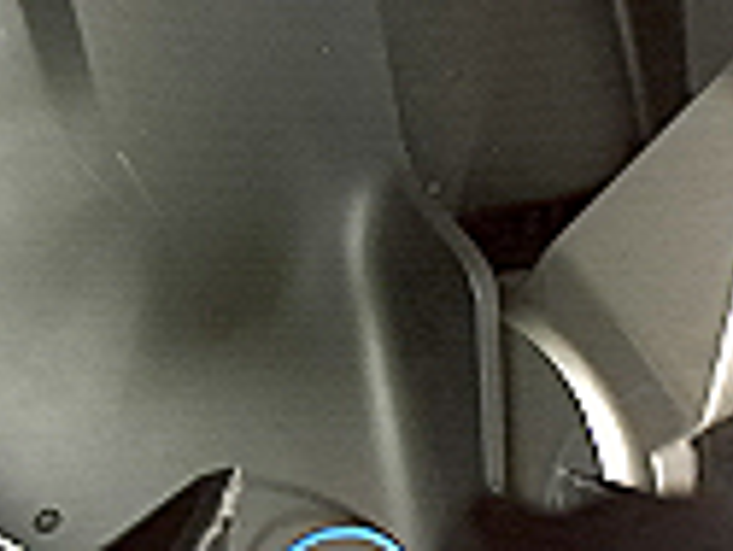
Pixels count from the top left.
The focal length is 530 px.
Question: How do pixel (530, 354) and pixel (606, 161) compare, which is closer to the camera?
(A) pixel (530, 354)
(B) pixel (606, 161)
Answer: A

Question: Give the depth of pixel (307, 501) relative to the camera.
(A) 4 inches
(B) 10 inches
(C) 6 inches
(D) 2 inches
Answer: B

Question: What's the z-distance of pixel (137, 290) from the camera?
(A) 8 inches
(B) 4 inches
Answer: A

Question: What is the true 3D distance from pixel (530, 354) to pixel (249, 278)?
(A) 1 inch
(B) 3 inches
(C) 5 inches
(D) 2 inches
Answer: C

Question: Estimate how far from the lens pixel (249, 278) is.
(A) 13 inches
(B) 9 inches
Answer: B

Question: I'd like the distance from the camera to pixel (67, 448).
(A) 8 inches
(B) 1 inch
(C) 2 inches
(D) 4 inches
Answer: A

Question: Tell me how far it is between pixel (606, 161) and pixel (307, 501).
(A) 5 inches
(B) 21 inches
(C) 3 inches
(D) 11 inches
Answer: D

